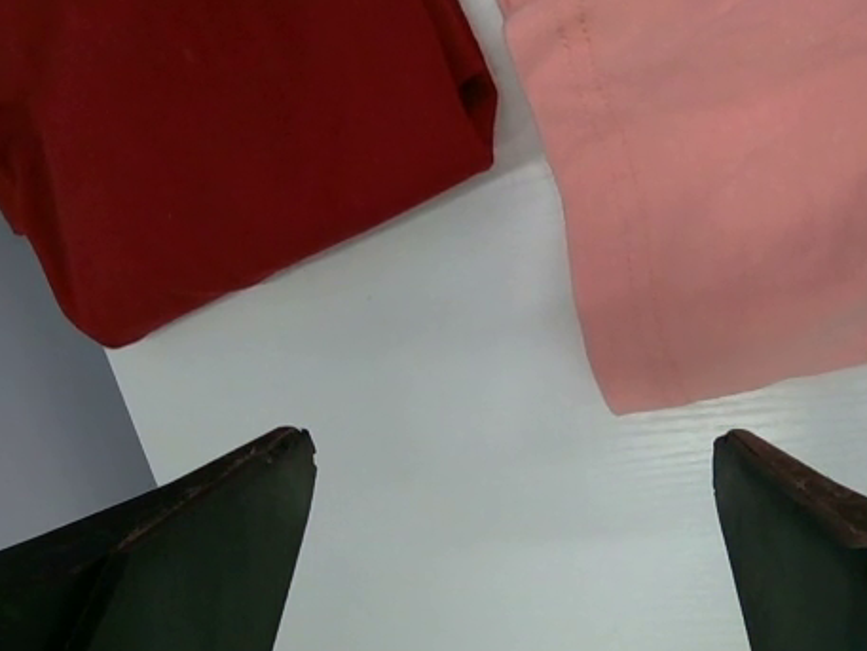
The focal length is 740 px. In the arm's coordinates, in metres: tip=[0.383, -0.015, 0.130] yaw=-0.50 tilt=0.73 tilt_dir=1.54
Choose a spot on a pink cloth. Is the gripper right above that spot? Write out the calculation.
Pink cloth: pixel (837, 116)
Going straight down, the gripper lands at: (624, 341)
Error right in the image: about 0.055 m
Error up in the image: about 0.066 m
Image right, in the arm's axes = (cos(yaw), sin(yaw)) = (cos(-0.50), sin(-0.50)) = (0.878, -0.479)
Image up, in the arm's axes = (-sin(yaw), cos(yaw)) = (0.479, 0.878)
Move = error right * image right + error up * image up = 0.055 * (0.878, -0.479) + 0.066 * (0.479, 0.878) = (0.080, 0.032) m
Target = tip + move = (0.383, -0.015) + (0.080, 0.032) = (0.463, 0.017) m
Distance to move = sqrt(0.080^2 + 0.032^2) = 0.086 m
Lined up (within 0.02 m)? 0.086 >= 0.02, so no
